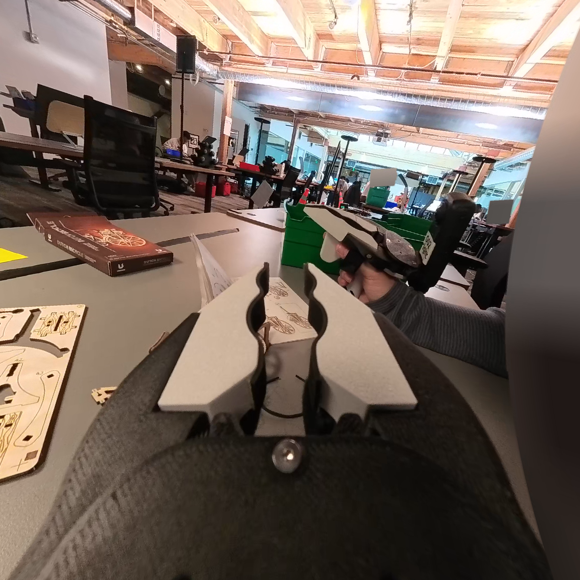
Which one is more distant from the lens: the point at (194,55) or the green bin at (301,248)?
The point at (194,55)
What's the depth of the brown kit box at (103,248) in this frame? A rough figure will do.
About 33 centimeters
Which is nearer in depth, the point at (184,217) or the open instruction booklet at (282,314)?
The open instruction booklet at (282,314)
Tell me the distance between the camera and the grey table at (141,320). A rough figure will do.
About 25 centimeters
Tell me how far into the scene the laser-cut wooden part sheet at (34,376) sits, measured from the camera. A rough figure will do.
About 17 centimeters
